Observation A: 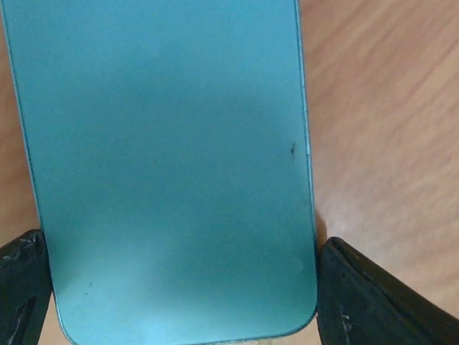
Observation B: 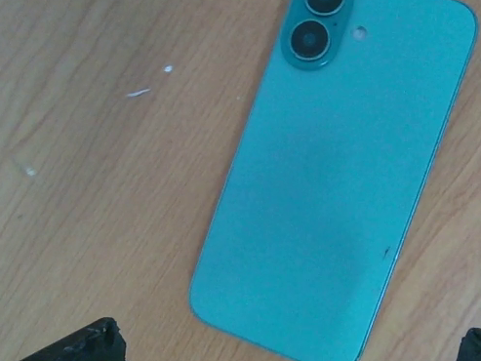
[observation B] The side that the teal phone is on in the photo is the right.
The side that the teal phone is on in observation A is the left.
